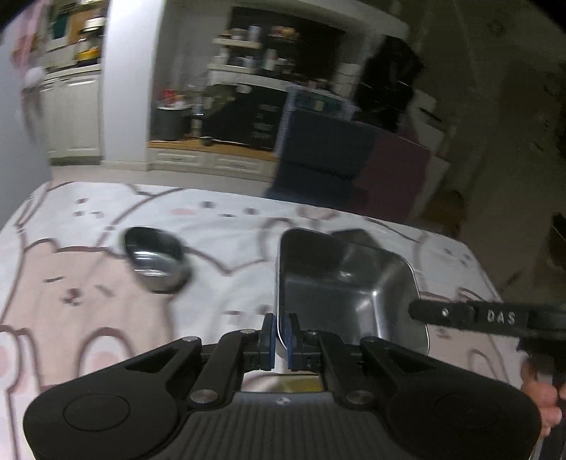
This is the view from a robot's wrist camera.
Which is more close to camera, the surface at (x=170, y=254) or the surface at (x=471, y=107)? the surface at (x=170, y=254)
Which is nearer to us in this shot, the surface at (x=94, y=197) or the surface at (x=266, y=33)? the surface at (x=94, y=197)
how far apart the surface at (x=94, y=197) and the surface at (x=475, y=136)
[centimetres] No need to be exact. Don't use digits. three hundred twenty-two centimetres
